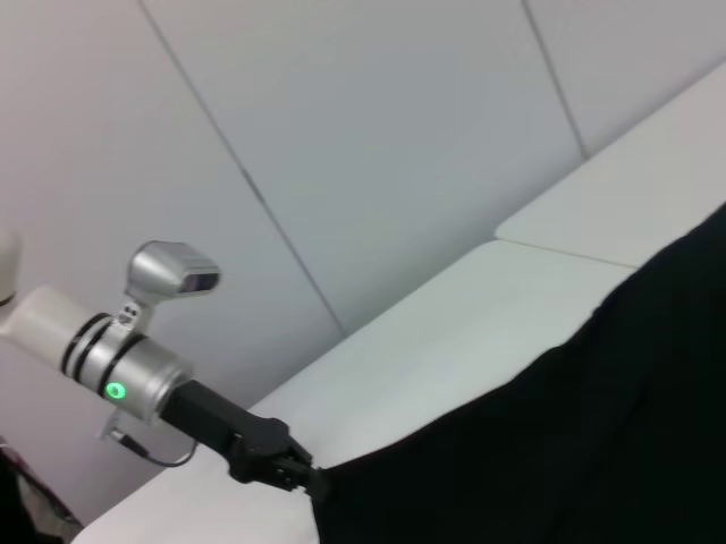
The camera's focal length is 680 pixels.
Please report the distance between the lens and the point at (313, 295). Reply in plain English. About 850mm.
camera to the point at (372, 388) distance pls
Reply in plain English. Looks like 685mm.
how far the point at (28, 237) from the point at (372, 388)
Reply in plain English. That's roughly 390mm.
For this photo, is the point at (483, 442) or the point at (28, 237) closer to the camera? Reply in plain English. It's the point at (483, 442).
What's the camera's distance to the point at (495, 167)? Reply in plain English. Somewhere near 883mm.
Camera distance of the point at (233, 499)? Reply in plain English. 640mm.
